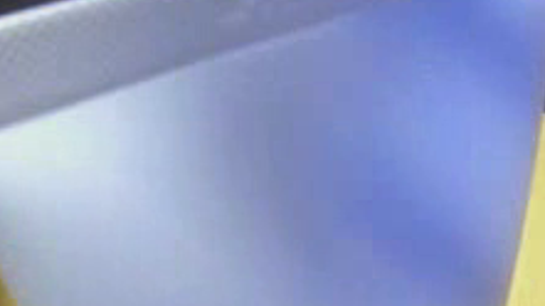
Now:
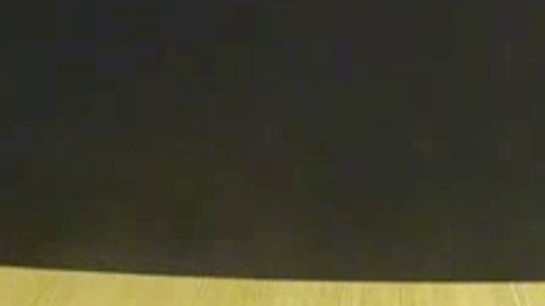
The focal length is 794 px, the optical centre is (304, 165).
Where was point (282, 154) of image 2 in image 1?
out of view
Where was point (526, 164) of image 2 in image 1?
out of view
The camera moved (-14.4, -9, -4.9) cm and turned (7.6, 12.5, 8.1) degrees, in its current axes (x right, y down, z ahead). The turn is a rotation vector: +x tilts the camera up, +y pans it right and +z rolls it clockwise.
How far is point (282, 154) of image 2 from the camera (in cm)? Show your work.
Match in image 1: out of view, so can't triangulate
Estimated depth ~ 55.0 cm
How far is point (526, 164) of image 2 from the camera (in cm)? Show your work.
Match in image 1: out of view, so can't triangulate
Estimated depth ~ 54.6 cm
